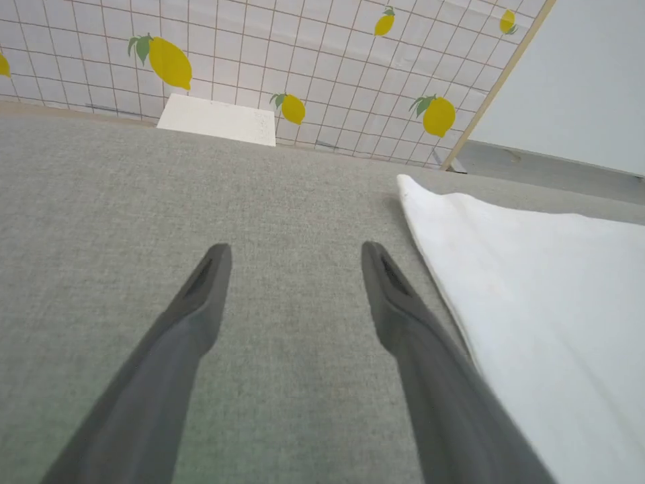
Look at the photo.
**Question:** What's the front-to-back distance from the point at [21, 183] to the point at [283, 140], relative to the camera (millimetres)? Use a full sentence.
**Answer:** How much farther the point at [283, 140] is than the point at [21, 183] from the camera: 607 millimeters.

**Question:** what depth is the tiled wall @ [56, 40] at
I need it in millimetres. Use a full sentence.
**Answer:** Along the camera's viewing axis, the tiled wall @ [56, 40] is 534 millimeters out.

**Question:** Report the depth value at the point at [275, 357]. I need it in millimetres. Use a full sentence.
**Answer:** The range from the camera to the point at [275, 357] is 133 millimeters.

